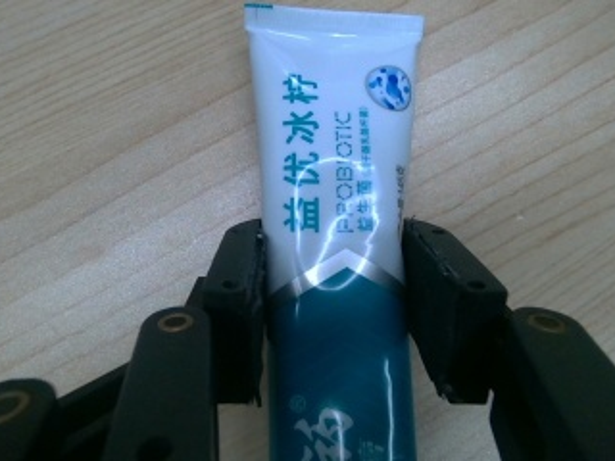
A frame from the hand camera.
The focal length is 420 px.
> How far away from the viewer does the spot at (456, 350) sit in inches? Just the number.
2.9
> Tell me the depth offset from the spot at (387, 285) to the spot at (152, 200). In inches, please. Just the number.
1.1
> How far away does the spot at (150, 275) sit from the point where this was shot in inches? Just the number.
4.3
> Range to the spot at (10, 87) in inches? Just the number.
4.4
